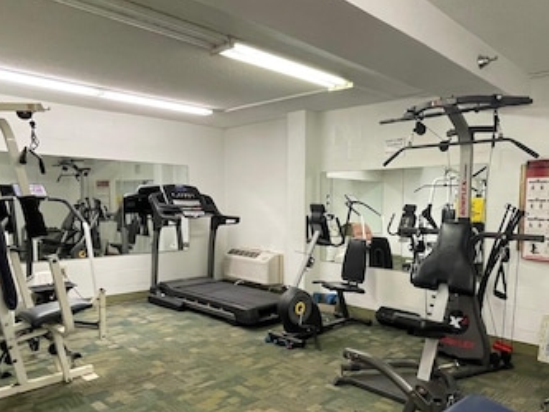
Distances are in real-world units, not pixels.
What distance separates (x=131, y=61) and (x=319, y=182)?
9.20ft

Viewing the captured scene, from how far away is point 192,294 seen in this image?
592 cm

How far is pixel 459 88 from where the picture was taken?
347 cm

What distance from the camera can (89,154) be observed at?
6315 millimetres

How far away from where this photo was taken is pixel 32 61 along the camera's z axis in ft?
14.0

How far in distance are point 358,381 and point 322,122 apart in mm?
3762

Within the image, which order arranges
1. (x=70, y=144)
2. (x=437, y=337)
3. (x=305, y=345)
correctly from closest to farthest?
(x=437, y=337), (x=305, y=345), (x=70, y=144)

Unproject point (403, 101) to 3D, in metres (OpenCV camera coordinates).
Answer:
(1.57, -1.24, 4.89)

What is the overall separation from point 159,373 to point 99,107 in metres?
3.95

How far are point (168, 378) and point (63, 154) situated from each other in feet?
12.2

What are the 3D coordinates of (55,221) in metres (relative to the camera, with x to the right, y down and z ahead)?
(-2.94, 0.27, 6.43)

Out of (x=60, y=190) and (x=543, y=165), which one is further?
(x=60, y=190)

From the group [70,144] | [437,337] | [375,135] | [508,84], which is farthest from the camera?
[70,144]

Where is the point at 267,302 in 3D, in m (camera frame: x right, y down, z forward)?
(-0.04, 1.23, 5.23)

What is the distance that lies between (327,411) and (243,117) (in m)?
4.69

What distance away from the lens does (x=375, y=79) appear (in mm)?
4167

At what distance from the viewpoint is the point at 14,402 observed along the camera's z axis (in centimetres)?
332

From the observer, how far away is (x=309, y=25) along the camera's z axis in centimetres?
248

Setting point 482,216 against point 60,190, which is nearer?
point 482,216

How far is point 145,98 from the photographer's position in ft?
18.0

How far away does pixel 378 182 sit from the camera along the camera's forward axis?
5.42 metres

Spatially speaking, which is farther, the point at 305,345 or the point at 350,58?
the point at 305,345

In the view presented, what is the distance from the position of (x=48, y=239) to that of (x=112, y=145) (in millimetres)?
1711
